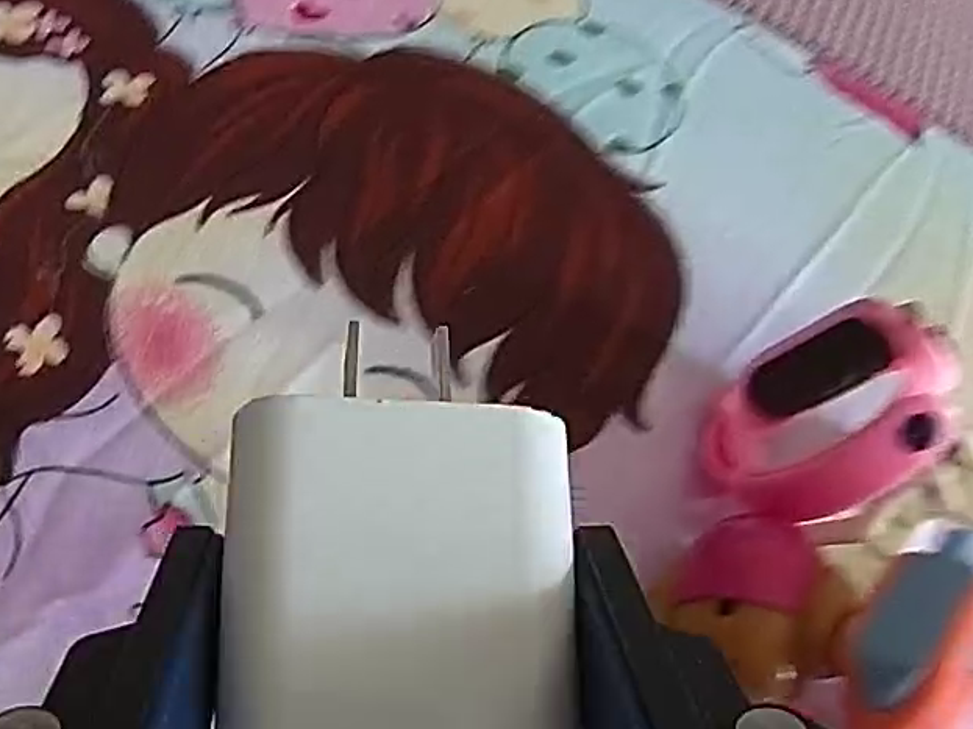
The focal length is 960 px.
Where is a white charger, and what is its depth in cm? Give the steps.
Position in the image: (392, 534)
Edges: (225, 538), (571, 550)
Span in the image = √((571 - 225)² + (550 - 538)²) = 346 px
Actual span ≈ 3.9 cm
Depth = focal length × actual span / span in the image = 960 × 3.9 / 346 = 10.8 cm
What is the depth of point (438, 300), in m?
0.225
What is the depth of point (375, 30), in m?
0.276
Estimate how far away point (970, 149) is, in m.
0.328
